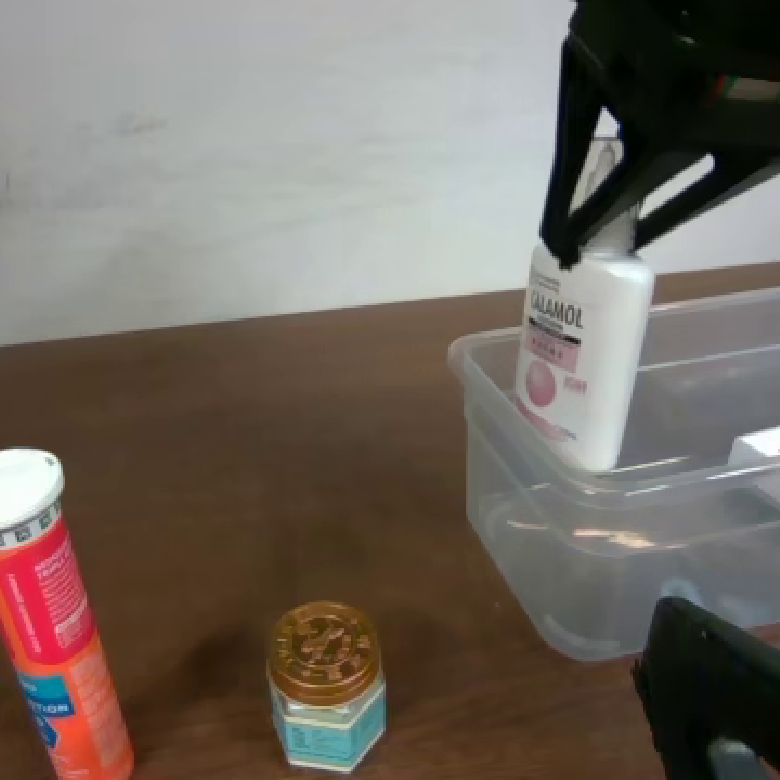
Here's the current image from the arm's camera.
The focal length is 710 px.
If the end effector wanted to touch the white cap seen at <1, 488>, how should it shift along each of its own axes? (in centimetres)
8.6 left, 3.9 down and 9.4 forward

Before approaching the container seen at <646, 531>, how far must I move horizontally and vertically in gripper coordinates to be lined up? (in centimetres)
12.6 right and 8.9 down

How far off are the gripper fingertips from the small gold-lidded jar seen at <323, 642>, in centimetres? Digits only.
16.0

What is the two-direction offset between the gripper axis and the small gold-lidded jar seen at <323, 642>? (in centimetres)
0.6 right and 11.5 down

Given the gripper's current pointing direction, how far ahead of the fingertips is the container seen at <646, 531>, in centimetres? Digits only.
14.1

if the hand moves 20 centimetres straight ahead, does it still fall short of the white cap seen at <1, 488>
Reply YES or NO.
NO

